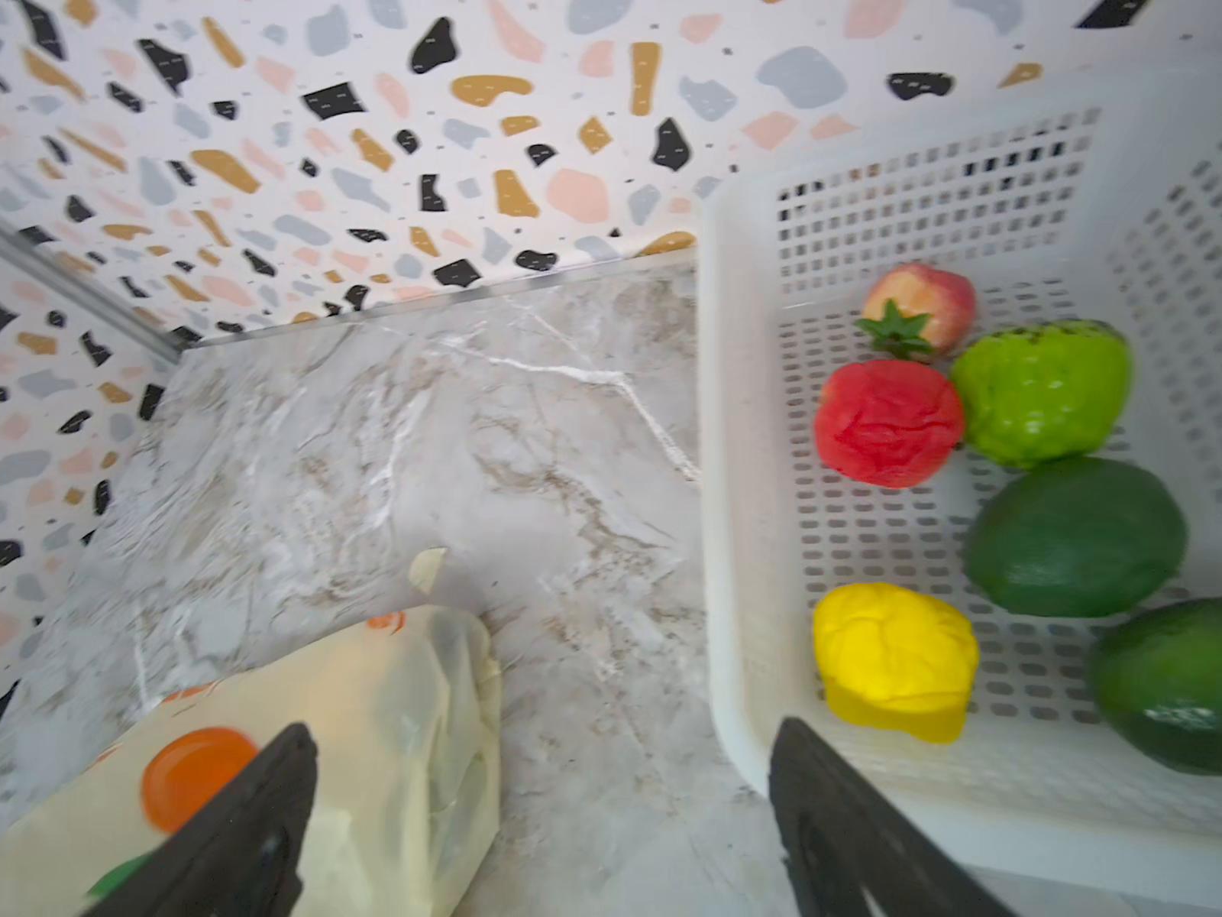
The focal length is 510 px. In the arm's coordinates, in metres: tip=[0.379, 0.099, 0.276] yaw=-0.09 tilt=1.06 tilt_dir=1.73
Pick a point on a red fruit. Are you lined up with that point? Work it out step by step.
Red fruit: pixel (889, 418)
Spot straight below the gripper: (714, 769)
Offset right in the picture ≈ 0.126 m
Offset up in the picture ≈ 0.151 m
Picture right, in the arm's axes = (cos(yaw), sin(yaw)) = (cos(-0.09), sin(-0.09)) = (0.996, -0.090)
Picture up, in the arm's axes = (-sin(yaw), cos(yaw)) = (0.090, 0.996)
Move = offset right * picture right + offset up * picture up = 0.126 * (0.996, -0.090) + 0.151 * (0.090, 0.996) = (0.139, 0.139) m
New position = tip + move = (0.379, 0.099) + (0.139, 0.139) = (0.518, 0.238) m
Length of the move = sqrt(0.139^2 + 0.139^2) = 0.197 m
Lined up (within 0.02 m)? 0.197 >= 0.02, so no
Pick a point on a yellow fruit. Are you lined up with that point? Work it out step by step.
Yellow fruit: pixel (894, 641)
Spot straight below the gripper: (714, 769)
Offset right in the picture ≈ 0.096 m
Offset up in the picture ≈ 0.046 m
Picture right, in the arm's axes = (cos(yaw), sin(yaw)) = (cos(-0.09), sin(-0.09)) = (0.996, -0.090)
Picture up, in the arm's axes = (-sin(yaw), cos(yaw)) = (0.090, 0.996)
Move = offset right * picture right + offset up * picture up = 0.096 * (0.996, -0.090) + 0.046 * (0.090, 0.996) = (0.100, 0.037) m
New position = tip + move = (0.379, 0.099) + (0.100, 0.037) = (0.479, 0.136) m
Length of the move = sqrt(0.100^2 + 0.037^2) = 0.107 m
Lined up (within 0.02 m)? 0.107 >= 0.02, so no
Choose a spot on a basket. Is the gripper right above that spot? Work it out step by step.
Basket: pixel (1098, 192)
Spot straight below the gripper: (714, 769)
Offset right in the picture ≈ 0.274 m
Offset up in the picture ≈ 0.273 m
Picture right, in the arm's axes = (cos(yaw), sin(yaw)) = (cos(-0.09), sin(-0.09)) = (0.996, -0.090)
Picture up, in the arm's axes = (-sin(yaw), cos(yaw)) = (0.090, 0.996)
Move = offset right * picture right + offset up * picture up = 0.274 * (0.996, -0.090) + 0.273 * (0.090, 0.996) = (0.297, 0.247) m
New position = tip + move = (0.379, 0.099) + (0.297, 0.247) = (0.676, 0.346) m
Length of the move = sqrt(0.297^2 + 0.247^2) = 0.386 m
Lined up (within 0.02 m)? 0.386 >= 0.02, so no
